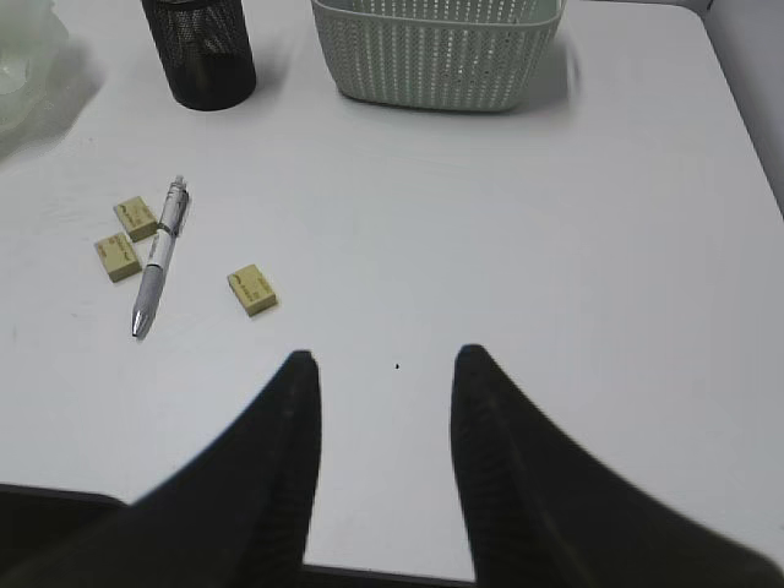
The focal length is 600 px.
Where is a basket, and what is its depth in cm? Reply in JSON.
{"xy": [420, 54], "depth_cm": 46.5}
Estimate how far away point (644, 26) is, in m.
0.601
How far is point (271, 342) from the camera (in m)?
0.379
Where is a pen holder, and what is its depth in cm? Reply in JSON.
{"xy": [200, 36], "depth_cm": 47.3}
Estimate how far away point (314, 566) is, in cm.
30.3
